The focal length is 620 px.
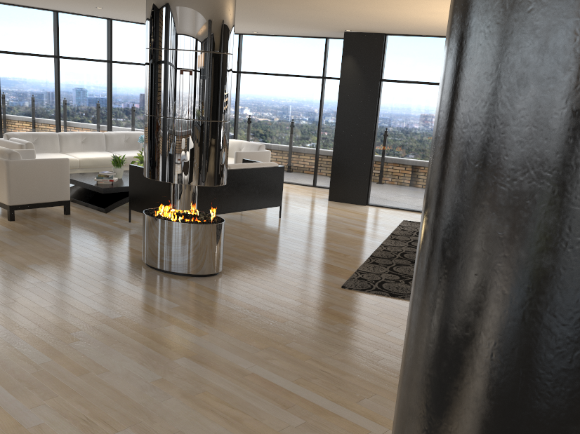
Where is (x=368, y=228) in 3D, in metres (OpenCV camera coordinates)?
(1.09, 0.17, 8.67)

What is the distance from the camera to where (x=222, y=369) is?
4.03 metres

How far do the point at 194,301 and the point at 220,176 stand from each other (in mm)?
1234

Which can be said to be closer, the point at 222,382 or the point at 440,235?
the point at 440,235

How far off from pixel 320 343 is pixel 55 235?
3.86m

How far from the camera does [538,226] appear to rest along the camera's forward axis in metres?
0.92

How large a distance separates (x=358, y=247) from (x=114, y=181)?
3518 mm

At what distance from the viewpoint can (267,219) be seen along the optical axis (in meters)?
8.76

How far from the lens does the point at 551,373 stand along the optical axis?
3.06 feet

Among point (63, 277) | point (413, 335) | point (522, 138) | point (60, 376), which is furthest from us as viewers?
point (63, 277)

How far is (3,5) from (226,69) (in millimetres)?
5652

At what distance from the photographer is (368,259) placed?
275 inches

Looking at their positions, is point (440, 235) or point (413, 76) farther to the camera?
point (413, 76)

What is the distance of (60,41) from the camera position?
10188 millimetres

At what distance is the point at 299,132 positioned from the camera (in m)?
12.0

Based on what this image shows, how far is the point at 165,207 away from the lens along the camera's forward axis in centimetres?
604

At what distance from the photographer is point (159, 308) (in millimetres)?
5034

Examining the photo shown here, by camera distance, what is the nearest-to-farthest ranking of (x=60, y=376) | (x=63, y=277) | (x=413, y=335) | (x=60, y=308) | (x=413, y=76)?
(x=413, y=335) < (x=60, y=376) < (x=60, y=308) < (x=63, y=277) < (x=413, y=76)

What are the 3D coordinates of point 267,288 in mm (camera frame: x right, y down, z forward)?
(-207, 671, 5769)

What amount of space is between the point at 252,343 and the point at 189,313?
748mm

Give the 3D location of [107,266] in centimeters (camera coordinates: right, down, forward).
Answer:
(-180, 49, 604)

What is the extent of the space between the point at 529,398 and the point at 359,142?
31.1 ft

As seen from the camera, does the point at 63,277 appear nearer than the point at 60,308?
No
